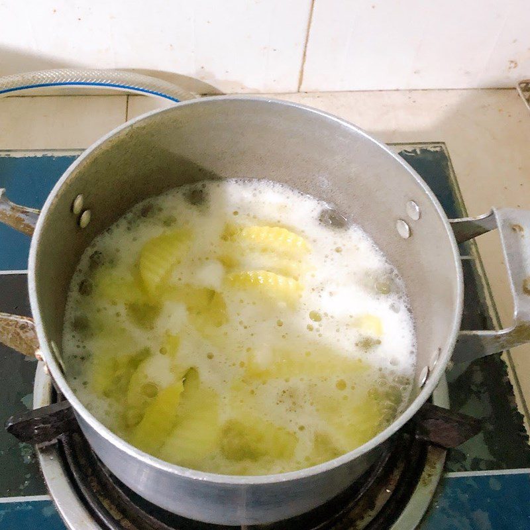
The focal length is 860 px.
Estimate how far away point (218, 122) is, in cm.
51.1
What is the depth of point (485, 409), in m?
0.524
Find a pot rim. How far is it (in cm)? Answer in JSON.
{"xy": [216, 476], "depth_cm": 38.0}
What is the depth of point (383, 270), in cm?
55.7
